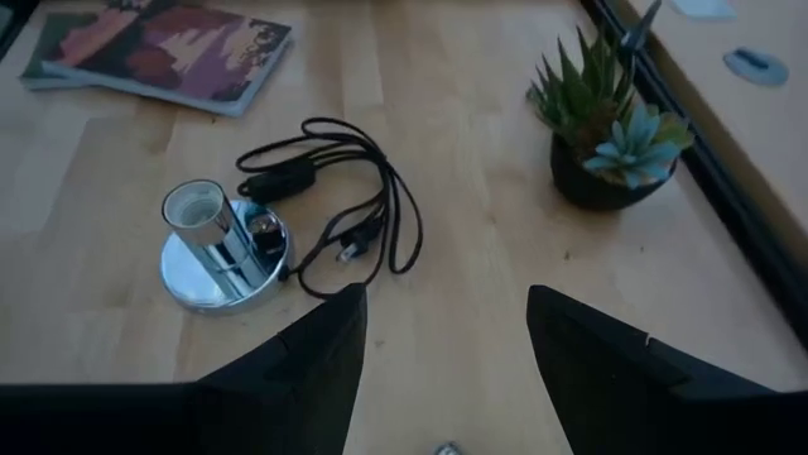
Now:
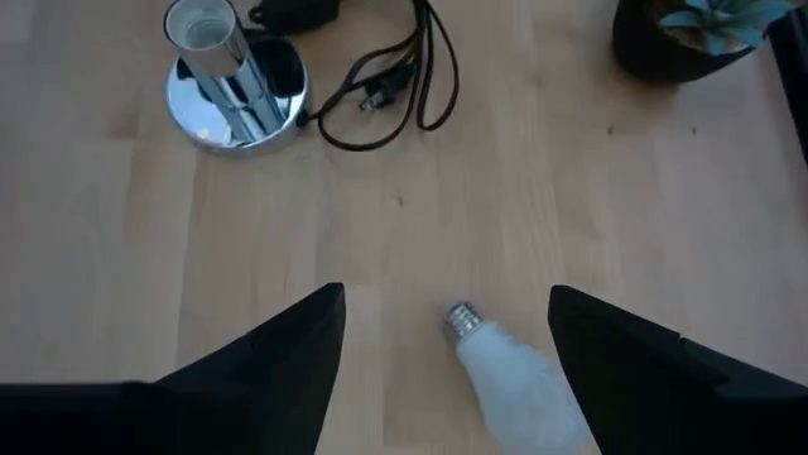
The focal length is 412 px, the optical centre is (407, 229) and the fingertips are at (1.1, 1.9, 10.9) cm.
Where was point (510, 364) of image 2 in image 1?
out of view
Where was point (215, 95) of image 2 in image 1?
[204, 261]
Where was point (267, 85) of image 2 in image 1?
[251, 247]
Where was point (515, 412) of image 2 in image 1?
out of view
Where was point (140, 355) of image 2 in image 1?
out of view
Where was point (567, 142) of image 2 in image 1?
[529, 270]
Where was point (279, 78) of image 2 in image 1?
[262, 240]
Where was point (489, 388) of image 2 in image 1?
out of view
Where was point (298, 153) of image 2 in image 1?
[279, 307]
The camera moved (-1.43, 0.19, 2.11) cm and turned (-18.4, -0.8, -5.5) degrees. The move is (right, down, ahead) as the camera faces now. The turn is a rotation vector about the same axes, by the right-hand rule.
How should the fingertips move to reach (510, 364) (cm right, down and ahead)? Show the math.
Same point in image 1: out of view, so can't triangulate
Estimated depth ~ 22.5 cm
Right of the camera = (x - centre x) * depth / focal length = (510 - 407) * 22.5 / 412 = 5.6 cm
Down from the camera = (y - centre y) * depth / focal length = (364 - 229) * 22.5 / 412 = 7.4 cm
From the fingertips = (right, down, depth) - fingertips = (5.6, 7.4, 22.5) - (1.1, 1.9, 10.9) = (4.5, 5.5, 11.6) cm
Between the fingers? no
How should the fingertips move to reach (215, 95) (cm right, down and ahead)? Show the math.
Same point in image 1: (204, 261)
Lens distortion: small, but the point shifts too little to triangulate reliably
Estimated depth ~ 25.3 cm
Right of the camera = (x - centre x) * depth / focal length = (215 - 407) * 25.3 / 412 = -11.8 cm
Down from the camera = (y - centre y) * depth / focal length = (95 - 229) * 25.3 / 412 = -8.2 cm
From the fingertips = (right, down, depth) - fingertips = (-11.8, -8.2, 25.3) - (1.1, 1.9, 10.9) = (-12.9, -10.1, 14.4) cm
Between the fingers? no
